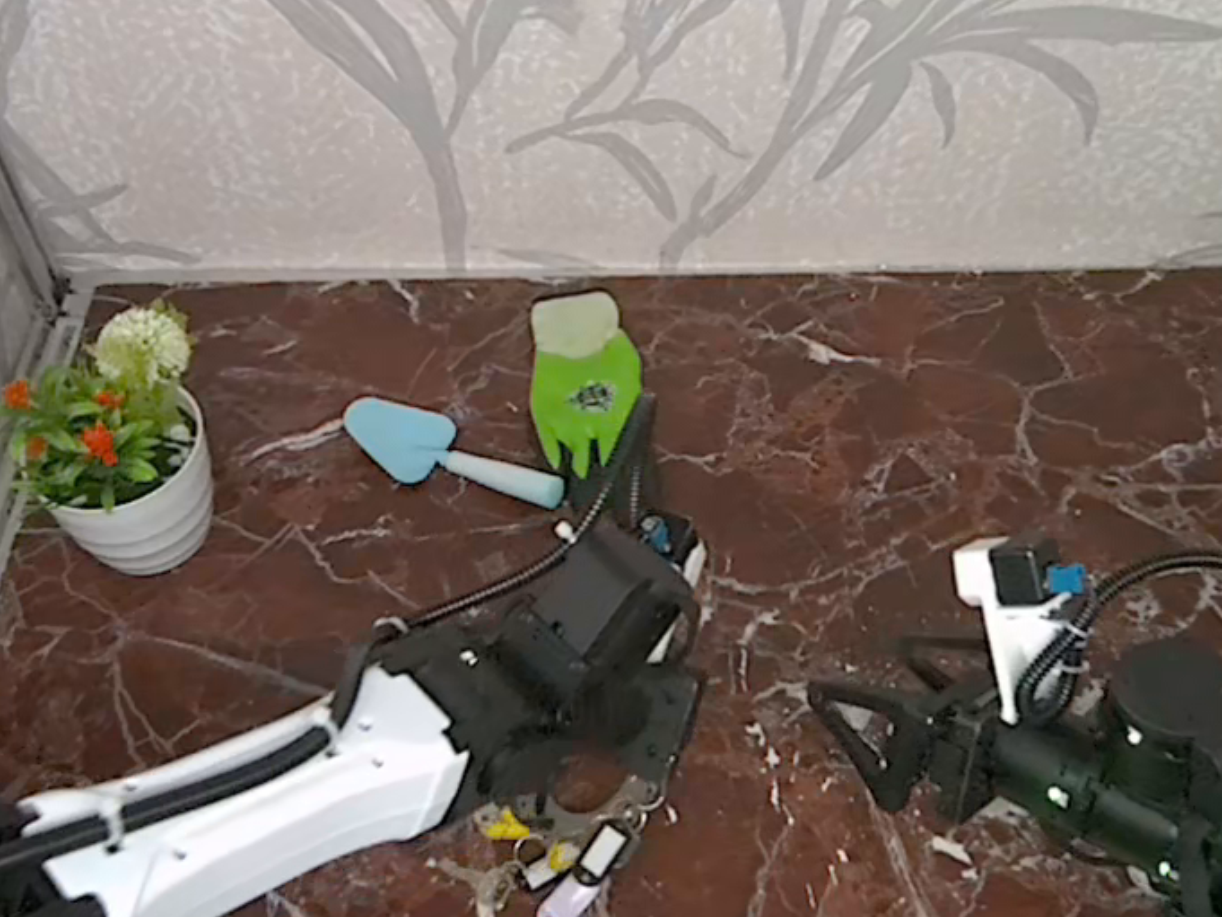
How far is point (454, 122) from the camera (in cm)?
114.2
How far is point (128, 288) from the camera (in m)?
1.214
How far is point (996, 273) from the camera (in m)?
1.246
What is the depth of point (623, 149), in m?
1.167
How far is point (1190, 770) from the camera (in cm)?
59.1
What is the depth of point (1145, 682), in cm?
60.5
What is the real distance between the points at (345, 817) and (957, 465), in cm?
69.8
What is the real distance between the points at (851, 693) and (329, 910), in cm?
39.5
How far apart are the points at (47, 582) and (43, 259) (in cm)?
35.1
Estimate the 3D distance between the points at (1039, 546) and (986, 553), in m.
0.028
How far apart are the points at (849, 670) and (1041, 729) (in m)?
0.304
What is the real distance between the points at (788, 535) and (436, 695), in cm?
51.2
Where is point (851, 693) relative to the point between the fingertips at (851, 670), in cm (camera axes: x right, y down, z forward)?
-1.0, 0.0, -6.0
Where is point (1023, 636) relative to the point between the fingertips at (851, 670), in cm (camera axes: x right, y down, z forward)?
7.6, -3.4, -7.8
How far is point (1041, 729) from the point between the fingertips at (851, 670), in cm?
11.9
